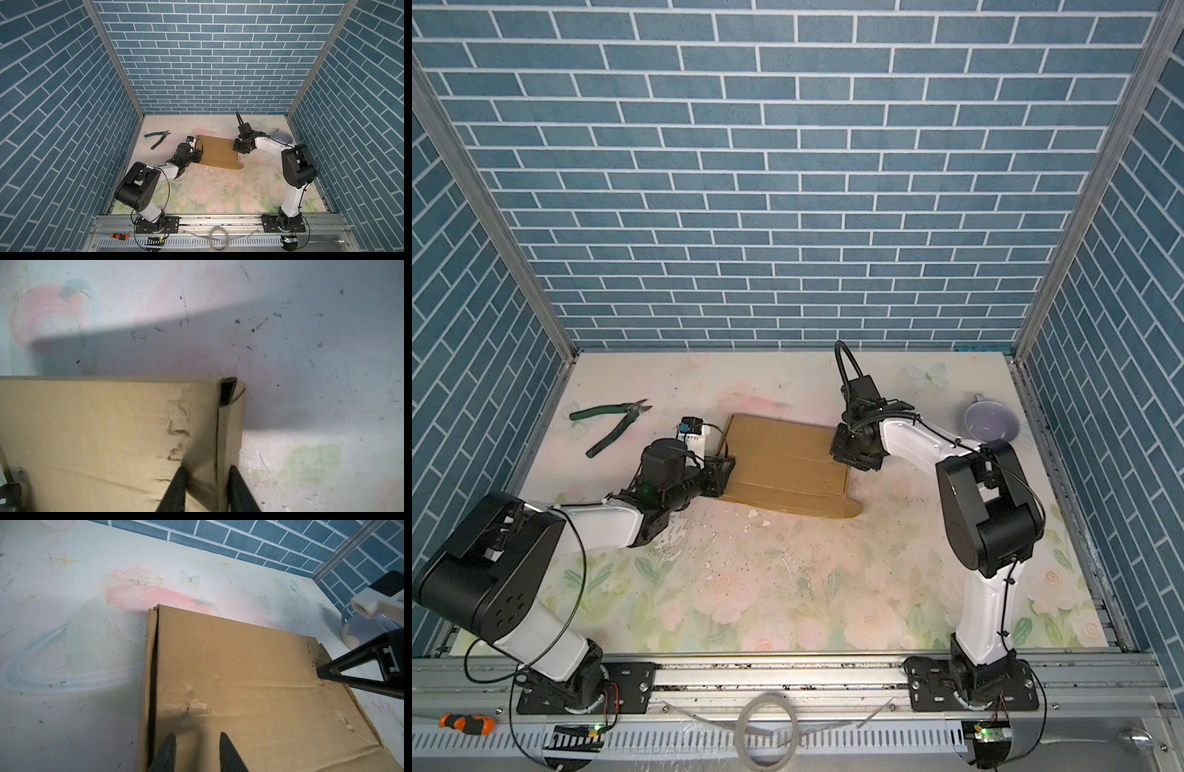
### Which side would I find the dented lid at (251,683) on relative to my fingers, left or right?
right

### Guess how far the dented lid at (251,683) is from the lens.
0.158 m

